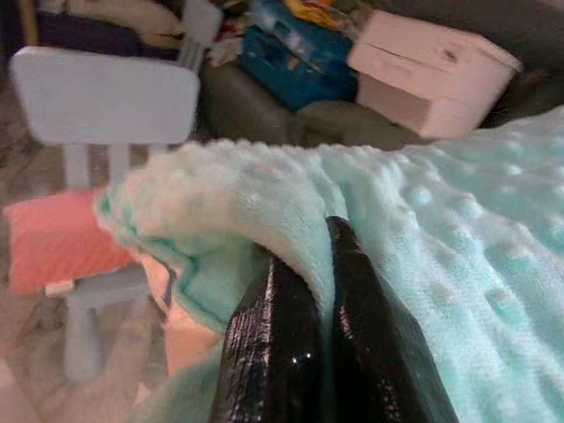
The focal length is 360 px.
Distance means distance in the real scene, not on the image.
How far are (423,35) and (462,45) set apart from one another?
0.12 m

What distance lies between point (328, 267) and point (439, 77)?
102.4 centimetres

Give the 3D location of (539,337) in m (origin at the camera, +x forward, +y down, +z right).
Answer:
(0.091, 0.032, 0.065)

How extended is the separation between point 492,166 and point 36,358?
975mm

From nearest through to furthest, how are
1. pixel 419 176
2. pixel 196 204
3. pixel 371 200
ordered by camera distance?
pixel 196 204, pixel 371 200, pixel 419 176

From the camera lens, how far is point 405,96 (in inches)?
40.71

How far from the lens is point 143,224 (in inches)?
4.70

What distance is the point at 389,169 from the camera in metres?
0.14

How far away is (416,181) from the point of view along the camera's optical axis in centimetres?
14.0

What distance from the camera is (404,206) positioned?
0.391 feet

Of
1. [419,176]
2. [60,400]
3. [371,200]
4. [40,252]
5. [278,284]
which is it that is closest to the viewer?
[278,284]

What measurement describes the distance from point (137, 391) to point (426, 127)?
101.2cm

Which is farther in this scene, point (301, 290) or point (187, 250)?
point (187, 250)

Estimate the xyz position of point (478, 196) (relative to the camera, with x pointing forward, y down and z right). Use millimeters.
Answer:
(136, -5, 73)

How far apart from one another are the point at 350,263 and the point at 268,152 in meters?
0.07

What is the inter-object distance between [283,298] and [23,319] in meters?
1.02

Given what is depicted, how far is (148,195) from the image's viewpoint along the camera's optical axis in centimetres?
12.2

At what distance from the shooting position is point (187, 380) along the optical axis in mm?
78

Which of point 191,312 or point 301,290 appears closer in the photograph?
point 301,290

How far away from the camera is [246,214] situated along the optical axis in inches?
3.13

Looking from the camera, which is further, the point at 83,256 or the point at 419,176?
the point at 83,256

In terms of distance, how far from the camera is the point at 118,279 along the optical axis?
698 millimetres

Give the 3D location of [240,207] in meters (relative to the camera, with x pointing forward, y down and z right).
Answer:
(0.082, -0.001, -0.010)
